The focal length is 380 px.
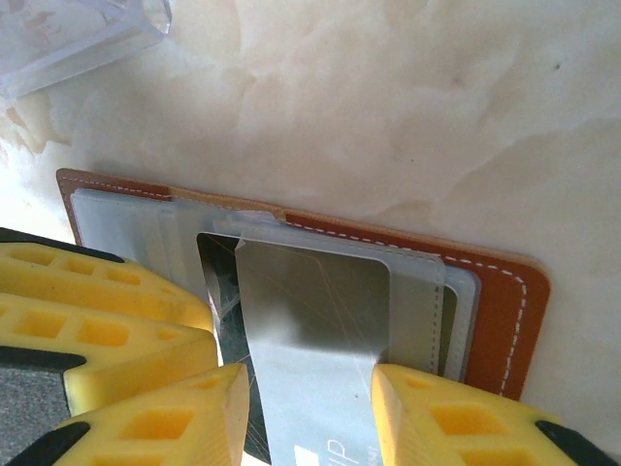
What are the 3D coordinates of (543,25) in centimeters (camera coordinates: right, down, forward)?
(3.5, -3.2, 5.7)

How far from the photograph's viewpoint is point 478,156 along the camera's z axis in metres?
0.069

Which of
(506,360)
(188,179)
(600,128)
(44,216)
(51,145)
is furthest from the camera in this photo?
(44,216)

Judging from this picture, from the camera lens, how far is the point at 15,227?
207 mm

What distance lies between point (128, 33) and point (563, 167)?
0.361 feet

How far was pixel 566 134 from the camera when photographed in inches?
2.38

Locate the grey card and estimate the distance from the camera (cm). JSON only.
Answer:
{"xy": [315, 311], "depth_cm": 9.6}

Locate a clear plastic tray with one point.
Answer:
(68, 34)

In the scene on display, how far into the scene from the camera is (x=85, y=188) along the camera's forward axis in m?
0.137

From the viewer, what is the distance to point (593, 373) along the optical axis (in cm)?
7.2

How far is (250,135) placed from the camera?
9.5 cm

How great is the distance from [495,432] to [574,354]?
23mm

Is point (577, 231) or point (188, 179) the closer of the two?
point (577, 231)

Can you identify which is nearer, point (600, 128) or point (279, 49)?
point (600, 128)

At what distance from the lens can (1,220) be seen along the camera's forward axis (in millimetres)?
215

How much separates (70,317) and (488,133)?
94mm

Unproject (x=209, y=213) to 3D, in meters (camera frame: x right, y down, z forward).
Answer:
(-0.029, -0.007, 0.108)

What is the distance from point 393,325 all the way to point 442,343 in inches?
0.44

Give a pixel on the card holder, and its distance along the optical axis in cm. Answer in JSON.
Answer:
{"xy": [505, 320], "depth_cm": 7.6}

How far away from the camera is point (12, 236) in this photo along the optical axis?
11.1cm
